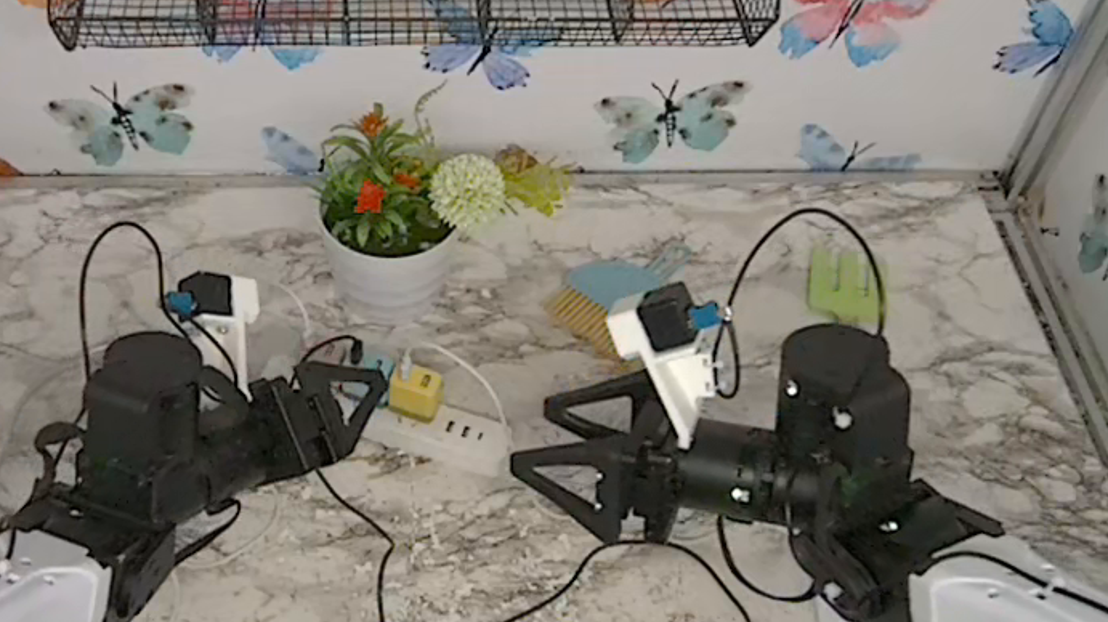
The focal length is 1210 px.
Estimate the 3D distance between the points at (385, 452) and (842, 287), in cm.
46.8
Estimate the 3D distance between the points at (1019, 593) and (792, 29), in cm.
69.8
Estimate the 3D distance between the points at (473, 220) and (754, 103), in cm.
37.8
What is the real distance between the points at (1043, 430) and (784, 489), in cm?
49.8
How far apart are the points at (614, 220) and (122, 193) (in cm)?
50.0
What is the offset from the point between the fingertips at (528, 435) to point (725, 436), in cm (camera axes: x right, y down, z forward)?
11.1, -0.6, -6.2
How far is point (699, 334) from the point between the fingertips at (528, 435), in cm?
13.6
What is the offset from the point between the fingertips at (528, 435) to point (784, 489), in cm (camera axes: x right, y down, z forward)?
13.4, 1.9, -10.2
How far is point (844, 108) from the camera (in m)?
1.199
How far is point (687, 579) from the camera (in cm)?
96.2
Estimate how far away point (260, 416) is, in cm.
77.9
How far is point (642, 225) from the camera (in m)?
1.203
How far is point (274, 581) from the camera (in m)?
0.957
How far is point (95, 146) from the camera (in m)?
1.251
